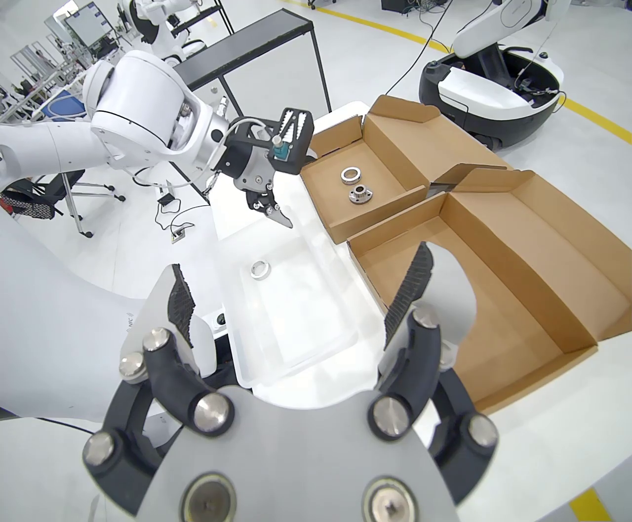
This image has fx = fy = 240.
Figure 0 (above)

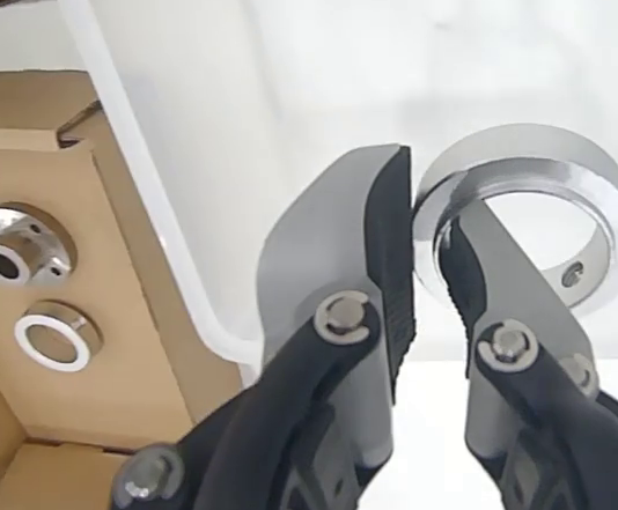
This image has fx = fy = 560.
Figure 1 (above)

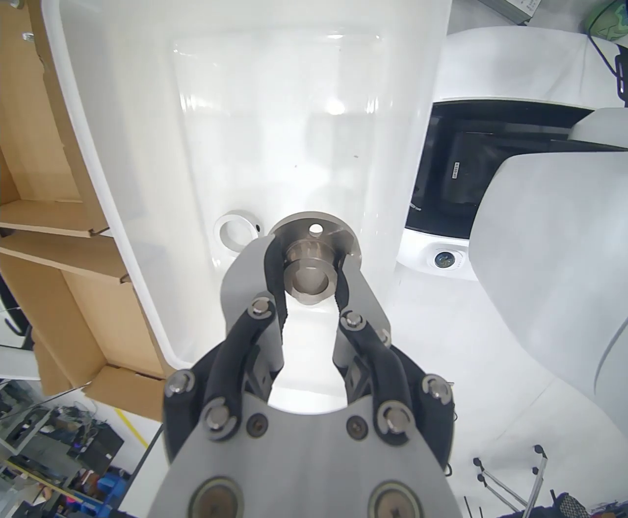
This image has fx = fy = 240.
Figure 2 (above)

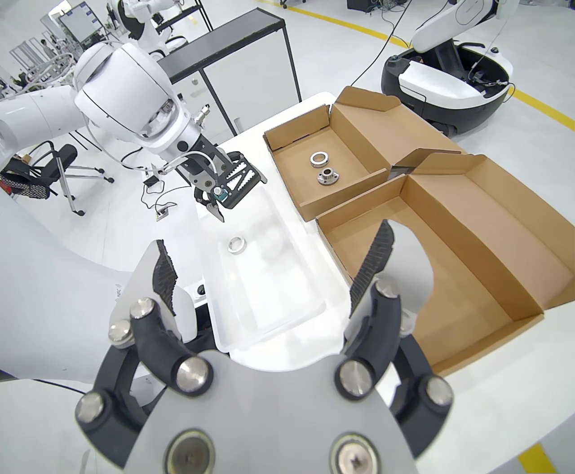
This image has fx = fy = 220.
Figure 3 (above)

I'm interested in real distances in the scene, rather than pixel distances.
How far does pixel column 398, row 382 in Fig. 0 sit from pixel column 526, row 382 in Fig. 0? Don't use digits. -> thirty-eight centimetres
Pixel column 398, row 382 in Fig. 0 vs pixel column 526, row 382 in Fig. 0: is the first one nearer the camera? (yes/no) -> yes
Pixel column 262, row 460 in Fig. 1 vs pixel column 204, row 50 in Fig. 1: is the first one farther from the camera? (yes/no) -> no
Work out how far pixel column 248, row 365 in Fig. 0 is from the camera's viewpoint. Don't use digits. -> forty-two centimetres
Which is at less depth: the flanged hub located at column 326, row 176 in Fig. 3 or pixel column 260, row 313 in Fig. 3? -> pixel column 260, row 313 in Fig. 3
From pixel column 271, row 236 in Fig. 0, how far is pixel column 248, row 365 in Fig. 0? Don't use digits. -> thirty centimetres
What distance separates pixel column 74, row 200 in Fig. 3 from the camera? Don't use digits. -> two hundred forty-six centimetres
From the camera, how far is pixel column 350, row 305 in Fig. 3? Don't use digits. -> forty-one centimetres
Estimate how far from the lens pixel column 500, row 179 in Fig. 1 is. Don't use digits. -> eleven centimetres
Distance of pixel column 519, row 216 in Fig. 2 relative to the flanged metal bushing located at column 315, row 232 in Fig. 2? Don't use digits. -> twenty centimetres
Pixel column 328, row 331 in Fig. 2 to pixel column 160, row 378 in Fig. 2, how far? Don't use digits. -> thirty-seven centimetres
